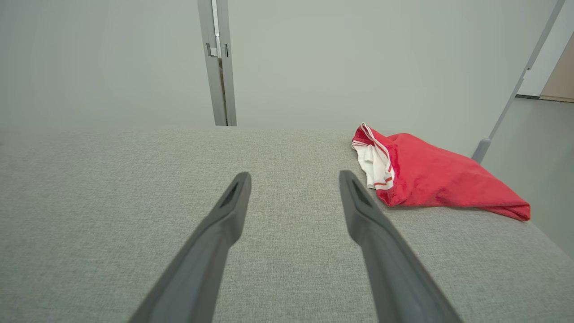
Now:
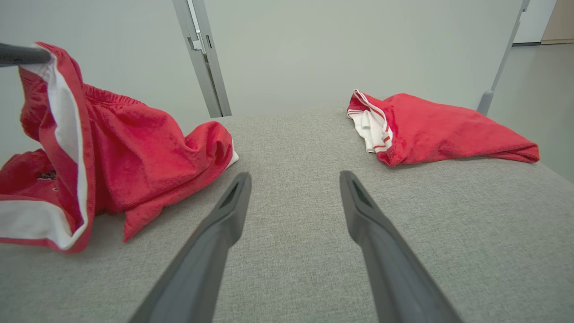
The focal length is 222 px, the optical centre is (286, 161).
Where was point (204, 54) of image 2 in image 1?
[219, 61]
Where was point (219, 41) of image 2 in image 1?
[236, 52]
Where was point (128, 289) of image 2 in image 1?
[113, 297]
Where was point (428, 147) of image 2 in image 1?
[426, 192]
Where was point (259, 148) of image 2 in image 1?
[262, 167]
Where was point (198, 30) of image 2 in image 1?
[218, 38]
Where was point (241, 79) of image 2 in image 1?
[251, 91]
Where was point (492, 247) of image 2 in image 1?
[478, 303]
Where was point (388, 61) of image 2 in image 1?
[395, 96]
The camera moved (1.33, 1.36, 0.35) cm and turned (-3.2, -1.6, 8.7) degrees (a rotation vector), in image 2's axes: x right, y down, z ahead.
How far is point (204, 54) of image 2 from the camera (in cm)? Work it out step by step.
In image 1: (219, 61)
Lens distortion: small
With the camera's turn undone = (219, 61) rotated by (3.2, 1.6, -8.7) degrees = (209, 58)
Shift in x = 209 - 204 = 5 px, too small to triangulate
Depth ≈ 67.7 cm
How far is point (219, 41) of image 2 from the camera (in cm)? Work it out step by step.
In image 1: (236, 52)
Lens distortion: small
With the camera's turn undone = (236, 52) rotated by (3.2, 1.6, -8.7) degrees = (224, 46)
Shift in x = 224 - 219 = 5 px, too small to triangulate
Depth ≈ 64.7 cm
